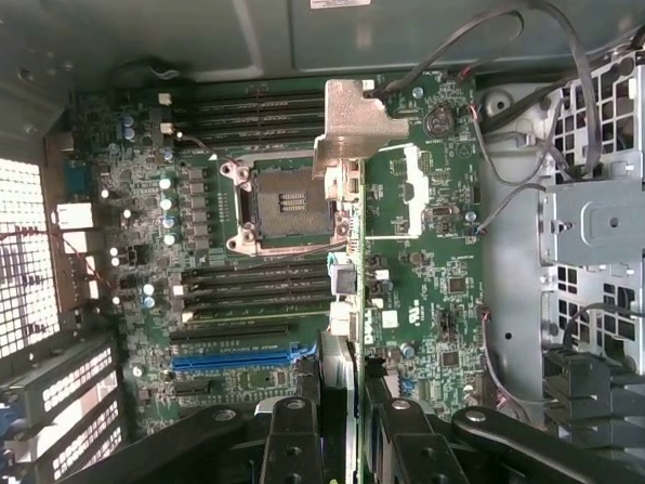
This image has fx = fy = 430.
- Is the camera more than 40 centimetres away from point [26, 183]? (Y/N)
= N
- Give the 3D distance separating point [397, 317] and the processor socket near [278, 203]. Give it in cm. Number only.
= 12.7
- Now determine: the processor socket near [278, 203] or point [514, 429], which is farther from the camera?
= processor socket near [278, 203]
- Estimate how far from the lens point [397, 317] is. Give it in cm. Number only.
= 33.0
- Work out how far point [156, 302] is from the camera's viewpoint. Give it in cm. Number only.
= 32.2
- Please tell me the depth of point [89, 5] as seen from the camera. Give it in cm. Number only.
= 20.0
